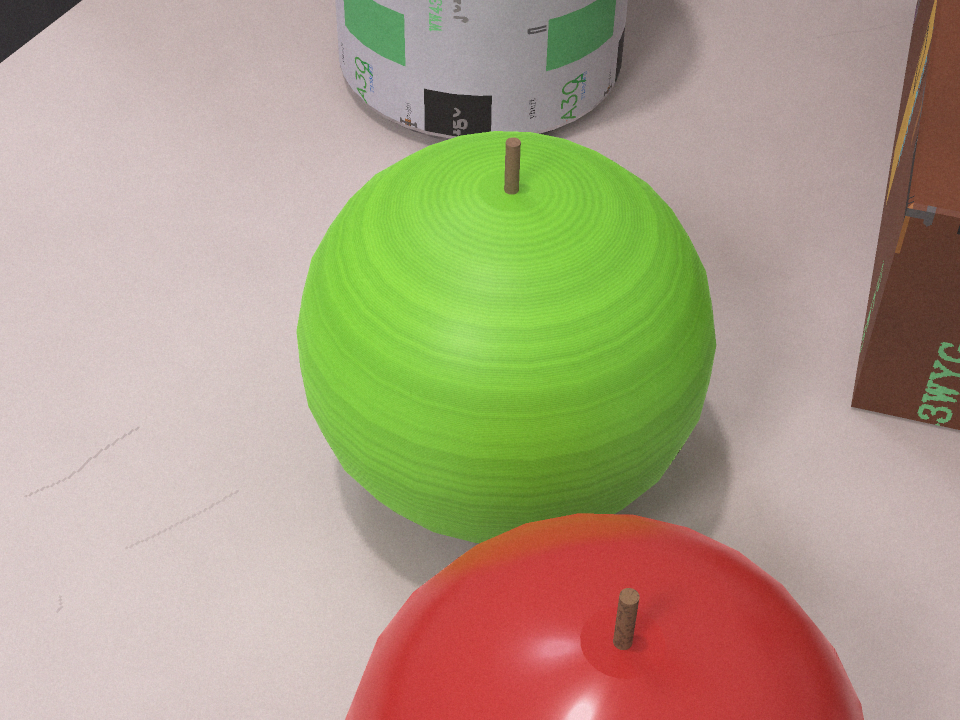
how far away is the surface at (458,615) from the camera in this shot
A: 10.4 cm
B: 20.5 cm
B
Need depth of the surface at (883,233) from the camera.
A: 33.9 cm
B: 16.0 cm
A
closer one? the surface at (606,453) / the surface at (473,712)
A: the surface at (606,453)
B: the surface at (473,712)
B
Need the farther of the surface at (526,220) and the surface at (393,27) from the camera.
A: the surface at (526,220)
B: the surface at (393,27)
B
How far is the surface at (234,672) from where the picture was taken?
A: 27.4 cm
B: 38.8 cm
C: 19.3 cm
A
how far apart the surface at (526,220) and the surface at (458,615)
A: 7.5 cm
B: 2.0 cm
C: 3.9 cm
A
